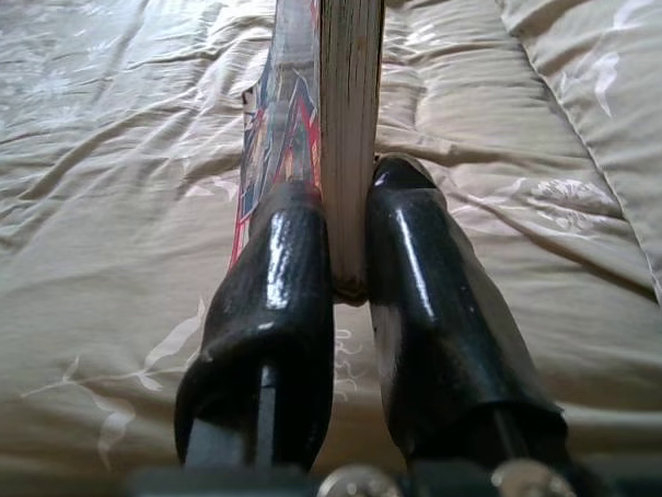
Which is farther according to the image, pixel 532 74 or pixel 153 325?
pixel 532 74

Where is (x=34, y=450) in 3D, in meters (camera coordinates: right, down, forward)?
(-0.227, 0.154, 0.339)

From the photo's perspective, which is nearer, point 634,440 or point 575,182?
point 634,440

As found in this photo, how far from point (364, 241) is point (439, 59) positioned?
53.1 cm

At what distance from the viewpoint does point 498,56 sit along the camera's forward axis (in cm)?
51.8

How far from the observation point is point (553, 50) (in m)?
0.425

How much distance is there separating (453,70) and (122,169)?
0.406 meters

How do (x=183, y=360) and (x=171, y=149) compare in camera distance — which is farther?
(x=171, y=149)

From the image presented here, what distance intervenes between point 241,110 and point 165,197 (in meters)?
0.153

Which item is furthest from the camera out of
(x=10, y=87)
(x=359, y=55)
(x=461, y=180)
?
(x=10, y=87)

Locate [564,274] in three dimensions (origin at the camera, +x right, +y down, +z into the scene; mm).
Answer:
(170, 19, 318)

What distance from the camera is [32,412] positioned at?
1.126 feet

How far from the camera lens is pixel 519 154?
40.4 cm

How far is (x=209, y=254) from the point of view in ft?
1.309

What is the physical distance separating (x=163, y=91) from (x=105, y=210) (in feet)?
0.721

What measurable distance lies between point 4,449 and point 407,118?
0.467m

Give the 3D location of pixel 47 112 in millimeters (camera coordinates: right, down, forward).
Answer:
(-397, -191, 610)

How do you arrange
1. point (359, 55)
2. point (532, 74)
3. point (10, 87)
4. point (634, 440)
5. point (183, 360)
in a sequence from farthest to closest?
point (10, 87), point (532, 74), point (183, 360), point (634, 440), point (359, 55)

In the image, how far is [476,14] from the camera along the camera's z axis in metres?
0.581

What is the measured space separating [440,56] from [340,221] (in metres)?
0.537

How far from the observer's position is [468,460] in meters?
0.071

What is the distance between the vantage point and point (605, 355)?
0.280 meters

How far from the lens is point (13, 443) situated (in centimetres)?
34.2
